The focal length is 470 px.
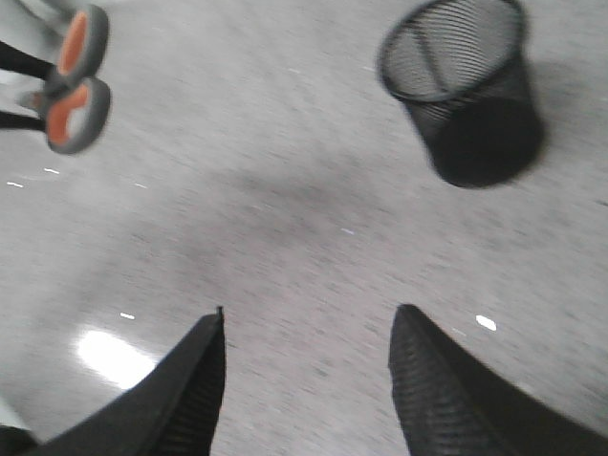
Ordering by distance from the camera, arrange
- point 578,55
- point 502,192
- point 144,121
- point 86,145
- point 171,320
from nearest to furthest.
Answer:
point 86,145 < point 502,192 < point 578,55 < point 171,320 < point 144,121

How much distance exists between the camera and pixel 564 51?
13.88 inches

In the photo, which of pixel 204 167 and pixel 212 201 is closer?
pixel 212 201

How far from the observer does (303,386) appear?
32.3 cm

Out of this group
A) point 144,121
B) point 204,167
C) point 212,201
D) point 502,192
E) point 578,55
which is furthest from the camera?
point 144,121

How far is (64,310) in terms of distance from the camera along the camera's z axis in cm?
51.0

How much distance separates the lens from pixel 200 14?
0.71 metres

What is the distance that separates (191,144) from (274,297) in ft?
0.83

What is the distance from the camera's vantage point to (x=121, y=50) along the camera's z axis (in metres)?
0.80

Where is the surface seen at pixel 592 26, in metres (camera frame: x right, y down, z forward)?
(0.218, -0.153, 0.351)

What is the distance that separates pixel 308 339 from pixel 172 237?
0.679ft

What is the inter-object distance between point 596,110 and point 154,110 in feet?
1.70

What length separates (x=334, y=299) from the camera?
34.5 centimetres

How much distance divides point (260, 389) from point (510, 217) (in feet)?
0.69

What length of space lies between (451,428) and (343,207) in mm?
313

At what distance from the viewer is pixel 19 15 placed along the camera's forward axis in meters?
0.90

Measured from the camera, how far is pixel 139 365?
415 mm

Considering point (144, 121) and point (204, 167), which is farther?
point (144, 121)

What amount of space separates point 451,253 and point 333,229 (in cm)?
9.9

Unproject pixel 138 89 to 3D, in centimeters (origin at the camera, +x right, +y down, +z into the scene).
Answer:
(-24.4, -20.4, 69.1)

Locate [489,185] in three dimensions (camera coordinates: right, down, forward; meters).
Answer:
(0.129, -0.029, 0.326)

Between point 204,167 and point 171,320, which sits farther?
point 204,167

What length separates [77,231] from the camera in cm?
57.6
